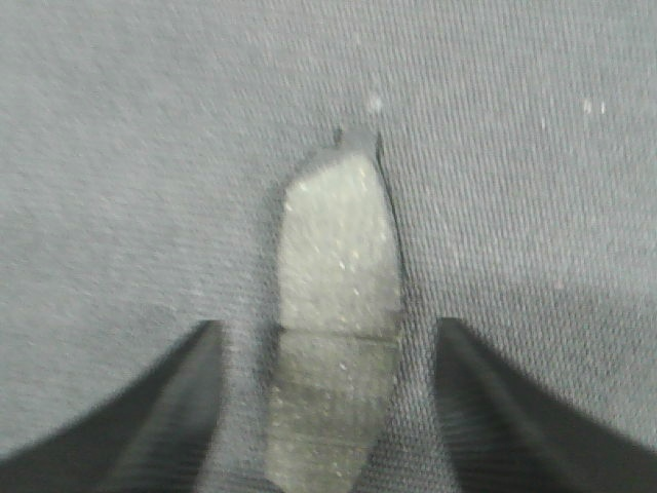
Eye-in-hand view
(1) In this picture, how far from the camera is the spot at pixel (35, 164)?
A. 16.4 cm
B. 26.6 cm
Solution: A
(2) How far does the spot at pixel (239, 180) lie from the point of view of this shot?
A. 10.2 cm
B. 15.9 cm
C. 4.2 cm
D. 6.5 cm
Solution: B
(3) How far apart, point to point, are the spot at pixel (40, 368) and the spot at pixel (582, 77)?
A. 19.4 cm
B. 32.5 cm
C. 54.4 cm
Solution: A
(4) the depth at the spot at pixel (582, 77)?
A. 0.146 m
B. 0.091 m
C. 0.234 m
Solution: A
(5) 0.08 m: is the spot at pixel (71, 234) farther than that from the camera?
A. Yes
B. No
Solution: A
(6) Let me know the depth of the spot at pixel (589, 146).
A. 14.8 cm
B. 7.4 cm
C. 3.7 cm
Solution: A
